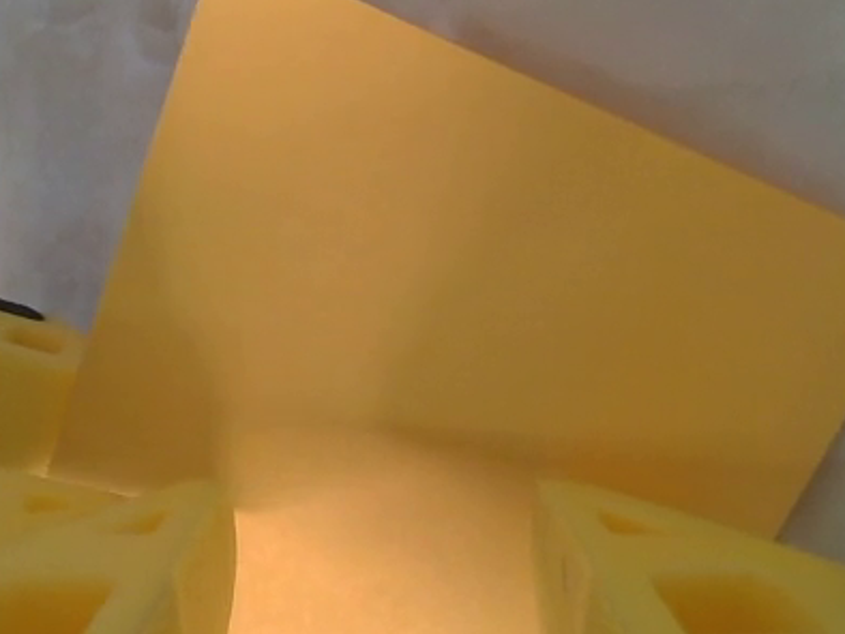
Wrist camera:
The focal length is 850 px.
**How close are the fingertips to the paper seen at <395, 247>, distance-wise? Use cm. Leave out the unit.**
3.1

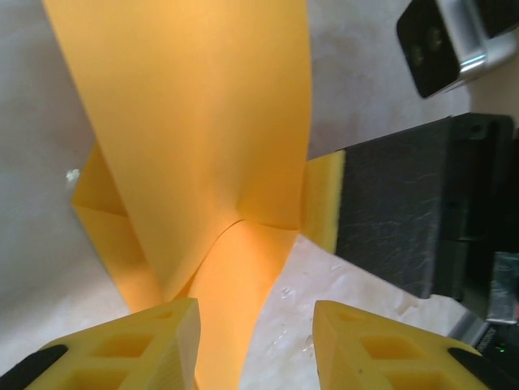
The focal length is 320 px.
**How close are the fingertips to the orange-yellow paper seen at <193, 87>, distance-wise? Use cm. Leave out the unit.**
8.9

